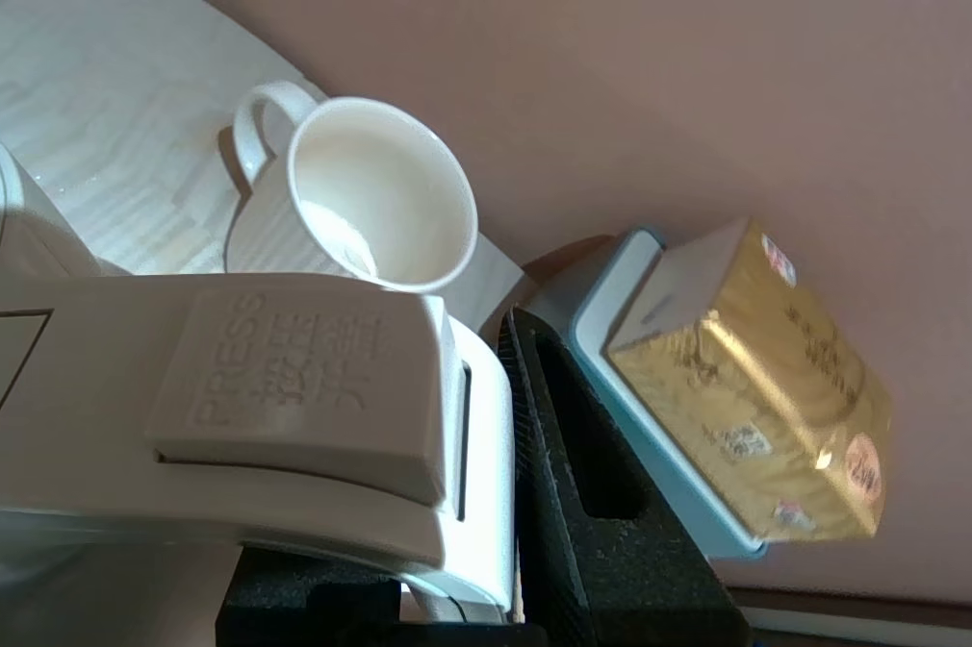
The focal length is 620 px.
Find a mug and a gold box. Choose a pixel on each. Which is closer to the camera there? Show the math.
Mug: at (361, 212), depth ~ 31.8 cm
Gold box: at (742, 368), depth ~ 27.1 cm
Compare the depths: 27.1 < 31.8
Closer to the camera: gold box
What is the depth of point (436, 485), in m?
0.061
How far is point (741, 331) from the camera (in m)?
0.272
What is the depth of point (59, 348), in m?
0.073
